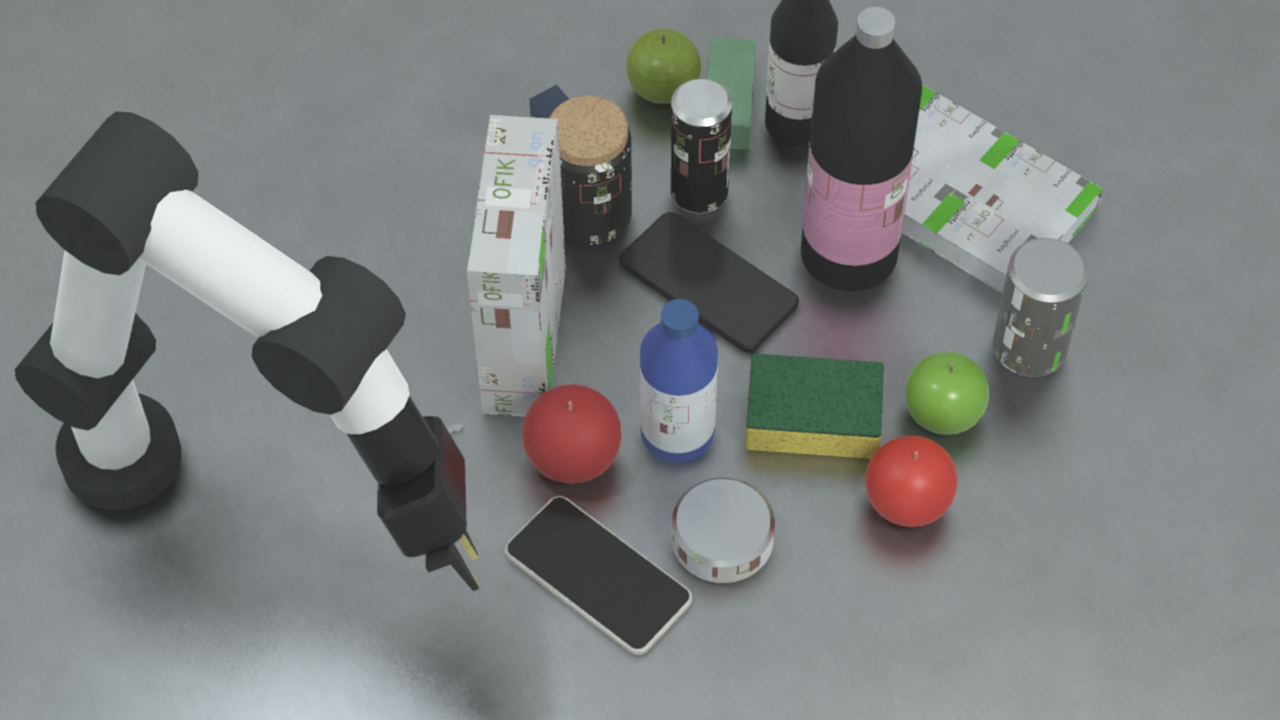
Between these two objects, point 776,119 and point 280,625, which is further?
point 776,119

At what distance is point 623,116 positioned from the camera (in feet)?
6.81

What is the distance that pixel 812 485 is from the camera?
79.58 inches

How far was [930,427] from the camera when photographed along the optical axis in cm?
201.9

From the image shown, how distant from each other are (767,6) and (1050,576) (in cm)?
66.0

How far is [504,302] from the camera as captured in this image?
1.92 metres

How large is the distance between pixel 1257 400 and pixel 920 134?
15.29 inches

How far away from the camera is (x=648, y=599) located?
6.409 ft

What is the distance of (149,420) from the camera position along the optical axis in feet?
6.62

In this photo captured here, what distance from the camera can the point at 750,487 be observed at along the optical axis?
1.98 m

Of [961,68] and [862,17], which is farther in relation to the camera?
[961,68]

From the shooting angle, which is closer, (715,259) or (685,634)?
(685,634)

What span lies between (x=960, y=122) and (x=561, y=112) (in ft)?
1.26

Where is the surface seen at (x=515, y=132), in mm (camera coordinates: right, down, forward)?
(-102, -186, 1959)

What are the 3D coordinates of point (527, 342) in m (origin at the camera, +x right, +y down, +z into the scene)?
(-0.092, -0.014, 1.962)

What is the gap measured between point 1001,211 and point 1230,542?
1.196ft

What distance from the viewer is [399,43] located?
2293mm
